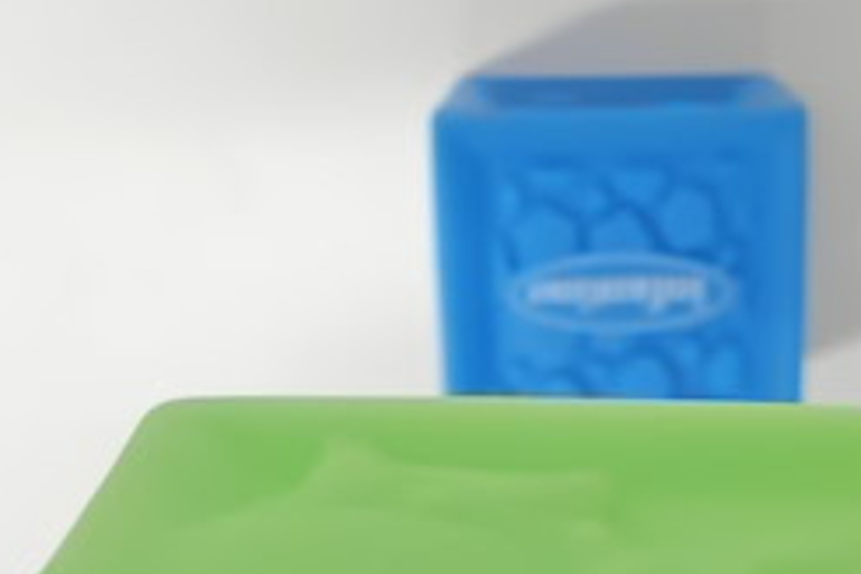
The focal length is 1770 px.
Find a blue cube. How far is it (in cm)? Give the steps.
Pixel: (621, 211)
Edge pixels: (439, 236), (803, 236)
Size in pixels = 803 - 439 = 364 px
True size ≈ 5.3 cm
Distance = focal length × true size / size in pixels = 1770 × 5.3 / 364 = 25.8 cm
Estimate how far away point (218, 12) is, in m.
0.30
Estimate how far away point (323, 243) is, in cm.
30.9
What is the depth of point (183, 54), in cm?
30.0
